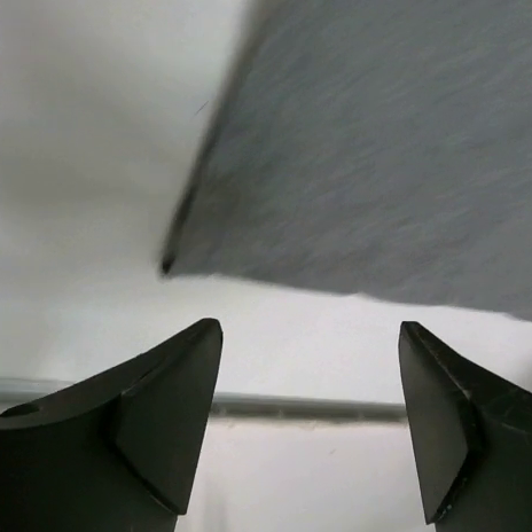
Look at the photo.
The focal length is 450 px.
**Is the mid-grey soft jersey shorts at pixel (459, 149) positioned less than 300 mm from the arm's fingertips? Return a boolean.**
True

